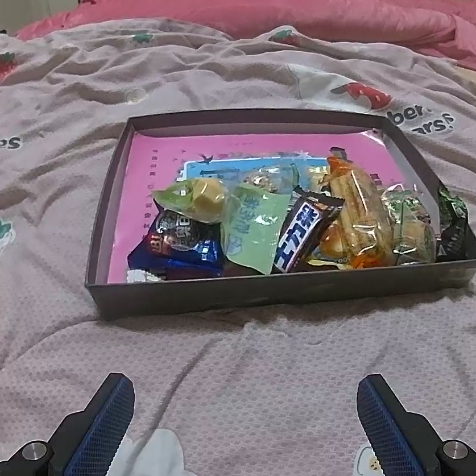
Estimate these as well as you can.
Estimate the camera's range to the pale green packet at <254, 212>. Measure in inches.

Estimated at 9.7in.

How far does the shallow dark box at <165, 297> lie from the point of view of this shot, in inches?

I'd estimate 8.7in.

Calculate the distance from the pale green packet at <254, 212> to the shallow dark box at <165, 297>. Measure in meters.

About 0.087m, straight-line.

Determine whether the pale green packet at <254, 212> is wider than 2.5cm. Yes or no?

Yes.

